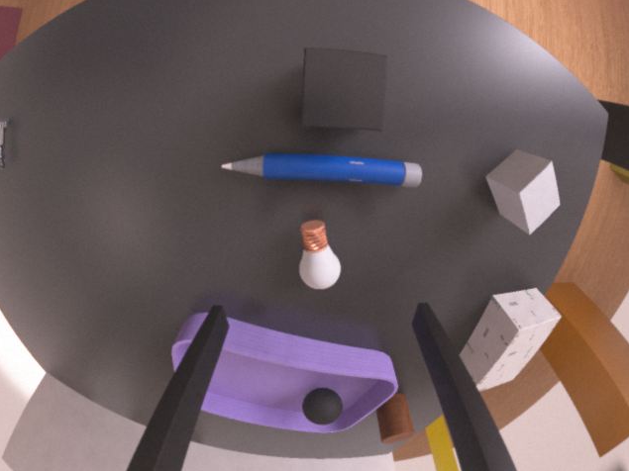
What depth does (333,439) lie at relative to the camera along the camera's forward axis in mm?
347

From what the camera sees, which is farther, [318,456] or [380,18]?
[318,456]

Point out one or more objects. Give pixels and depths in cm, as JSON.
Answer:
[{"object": "box", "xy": [507, 336], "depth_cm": 15.5}, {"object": "cylinder", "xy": [394, 420], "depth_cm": 22.3}, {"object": "tray", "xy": [287, 386], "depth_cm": 23.4}, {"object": "ball", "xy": [322, 406], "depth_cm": 20.3}, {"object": "marker", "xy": [330, 168], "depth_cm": 12.2}, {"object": "block", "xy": [524, 189], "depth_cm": 10.3}]

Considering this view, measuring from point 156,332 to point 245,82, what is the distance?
0.236m

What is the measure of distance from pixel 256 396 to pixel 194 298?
0.526 ft

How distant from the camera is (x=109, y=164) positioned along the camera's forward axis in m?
0.127

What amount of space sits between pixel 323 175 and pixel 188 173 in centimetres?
8.1

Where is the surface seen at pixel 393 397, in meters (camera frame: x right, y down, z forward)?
(0.098, 0.200, 0.251)

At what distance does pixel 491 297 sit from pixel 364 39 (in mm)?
229

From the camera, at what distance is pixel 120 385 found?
0.932 feet

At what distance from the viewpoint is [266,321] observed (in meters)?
0.189

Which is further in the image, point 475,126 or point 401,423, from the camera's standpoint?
point 401,423

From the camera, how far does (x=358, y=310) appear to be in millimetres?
184

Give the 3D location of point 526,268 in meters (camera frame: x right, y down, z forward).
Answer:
(0.200, 0.031, 0.173)

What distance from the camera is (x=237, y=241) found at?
156 mm

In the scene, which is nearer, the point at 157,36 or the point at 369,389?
the point at 157,36

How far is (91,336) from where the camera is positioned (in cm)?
22.0

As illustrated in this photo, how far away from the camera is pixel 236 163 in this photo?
0.124m
